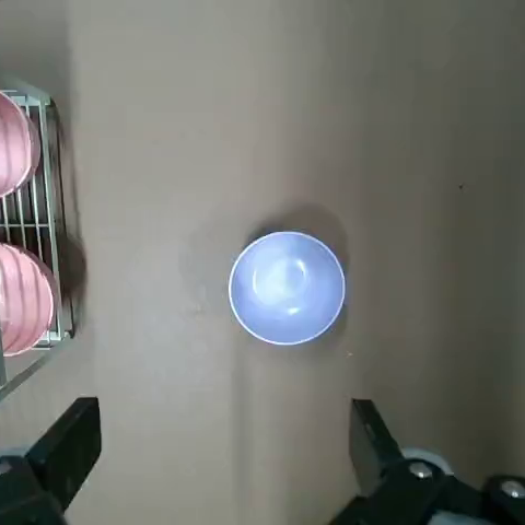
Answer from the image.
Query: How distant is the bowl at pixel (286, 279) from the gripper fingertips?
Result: Approx. 14.7 inches.
